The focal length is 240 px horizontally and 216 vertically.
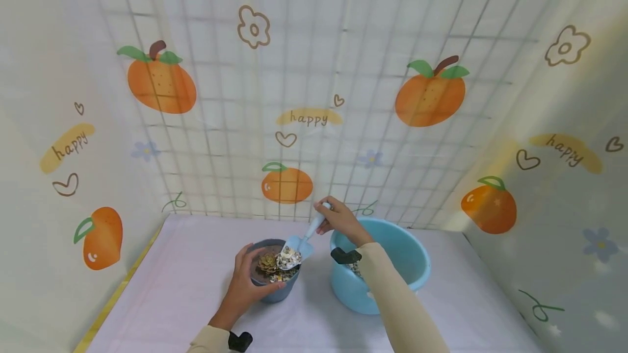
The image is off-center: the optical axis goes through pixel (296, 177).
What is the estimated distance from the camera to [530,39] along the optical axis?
0.469 metres

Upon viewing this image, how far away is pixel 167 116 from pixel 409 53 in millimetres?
576

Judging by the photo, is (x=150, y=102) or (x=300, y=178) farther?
(x=300, y=178)

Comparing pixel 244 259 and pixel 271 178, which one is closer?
pixel 244 259

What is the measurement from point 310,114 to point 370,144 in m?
0.182

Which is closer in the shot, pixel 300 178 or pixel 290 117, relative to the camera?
pixel 290 117

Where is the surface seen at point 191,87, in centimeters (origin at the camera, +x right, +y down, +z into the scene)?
(-23.6, -22.5, 54.8)

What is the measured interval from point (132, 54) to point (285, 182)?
0.490 meters

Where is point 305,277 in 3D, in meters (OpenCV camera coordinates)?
(0.025, 0.290, 0.633)

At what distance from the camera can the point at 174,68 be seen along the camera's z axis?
52.8 centimetres

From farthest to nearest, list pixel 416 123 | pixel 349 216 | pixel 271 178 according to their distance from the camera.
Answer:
pixel 271 178 → pixel 416 123 → pixel 349 216

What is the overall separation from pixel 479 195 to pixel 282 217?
612 millimetres

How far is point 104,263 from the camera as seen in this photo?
569 millimetres

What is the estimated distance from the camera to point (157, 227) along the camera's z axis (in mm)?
784

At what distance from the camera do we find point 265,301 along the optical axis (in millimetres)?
607

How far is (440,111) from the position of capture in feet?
1.862

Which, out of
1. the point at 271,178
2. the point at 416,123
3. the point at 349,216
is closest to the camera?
the point at 349,216

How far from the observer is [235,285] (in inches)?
19.90

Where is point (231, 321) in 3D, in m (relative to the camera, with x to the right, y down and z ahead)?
(-0.123, 0.307, 0.466)

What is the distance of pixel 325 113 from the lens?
1.925 feet

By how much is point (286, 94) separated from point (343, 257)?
0.411 meters

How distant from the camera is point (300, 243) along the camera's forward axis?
576 mm

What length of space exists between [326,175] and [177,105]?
0.438 m
